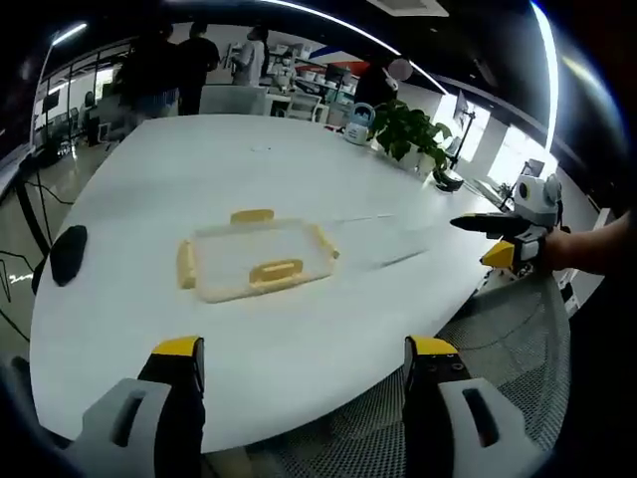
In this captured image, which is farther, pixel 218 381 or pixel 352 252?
pixel 352 252

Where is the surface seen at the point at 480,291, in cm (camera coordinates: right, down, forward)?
(32.3, 9.8, 31.2)

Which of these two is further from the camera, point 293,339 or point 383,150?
point 383,150

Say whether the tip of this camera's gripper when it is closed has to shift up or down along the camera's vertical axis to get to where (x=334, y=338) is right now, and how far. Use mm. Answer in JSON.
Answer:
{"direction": "down", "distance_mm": 47}

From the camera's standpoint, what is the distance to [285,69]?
11.756 ft

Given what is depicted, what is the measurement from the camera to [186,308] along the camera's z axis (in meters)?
0.175

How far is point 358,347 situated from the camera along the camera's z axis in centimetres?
19.5

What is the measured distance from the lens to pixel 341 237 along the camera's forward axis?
326 mm

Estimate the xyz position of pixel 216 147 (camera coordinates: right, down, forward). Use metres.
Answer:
(-0.273, -0.258, 0.496)

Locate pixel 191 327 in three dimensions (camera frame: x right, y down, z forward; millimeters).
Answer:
(-118, 81, 163)

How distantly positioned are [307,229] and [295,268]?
0.335ft

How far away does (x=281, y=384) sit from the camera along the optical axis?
0.149 m

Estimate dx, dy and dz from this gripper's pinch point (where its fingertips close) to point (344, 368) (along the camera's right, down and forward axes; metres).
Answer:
(0.030, 0.071, 0.049)

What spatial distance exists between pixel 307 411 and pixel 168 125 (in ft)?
3.282

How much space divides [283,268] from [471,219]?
303 millimetres

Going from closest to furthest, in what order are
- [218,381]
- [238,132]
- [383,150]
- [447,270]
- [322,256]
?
[218,381] → [322,256] → [447,270] → [238,132] → [383,150]

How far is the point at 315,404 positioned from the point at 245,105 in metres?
1.551

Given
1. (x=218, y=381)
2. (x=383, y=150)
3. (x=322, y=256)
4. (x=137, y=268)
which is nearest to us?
(x=218, y=381)

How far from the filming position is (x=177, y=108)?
1.334 m

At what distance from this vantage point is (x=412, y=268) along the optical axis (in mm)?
314

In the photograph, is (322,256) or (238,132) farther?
(238,132)

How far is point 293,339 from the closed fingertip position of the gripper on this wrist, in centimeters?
7.8

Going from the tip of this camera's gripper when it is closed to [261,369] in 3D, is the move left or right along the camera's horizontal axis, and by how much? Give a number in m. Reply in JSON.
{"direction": "left", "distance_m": 0.045}

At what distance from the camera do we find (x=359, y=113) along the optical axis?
34.33 inches

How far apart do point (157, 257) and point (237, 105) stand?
136.6 centimetres

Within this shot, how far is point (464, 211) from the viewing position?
0.660m

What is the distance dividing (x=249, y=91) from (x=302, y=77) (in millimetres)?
3871
